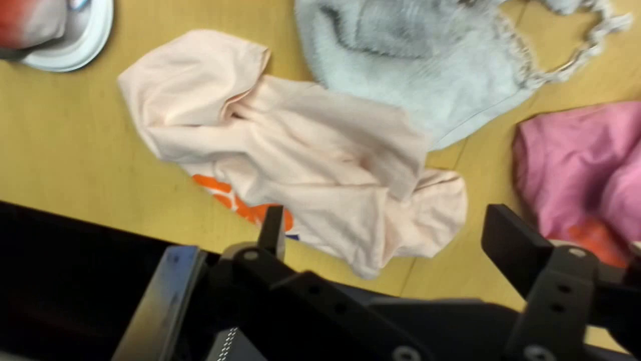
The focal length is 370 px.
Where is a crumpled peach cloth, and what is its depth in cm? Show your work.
Location: (280, 140)
Edge pixels: (130, 66), (457, 232)
Apparent span = sqrt((457 - 130)**2 + (232 - 66)**2) = 367 px
Real span ~ 36.1 cm
Depth = focal length * real span / apparent span = 370 * 36.1 / 367 = 36.4 cm
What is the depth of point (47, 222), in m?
0.51
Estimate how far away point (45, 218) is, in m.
0.51
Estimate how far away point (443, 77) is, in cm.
32.0
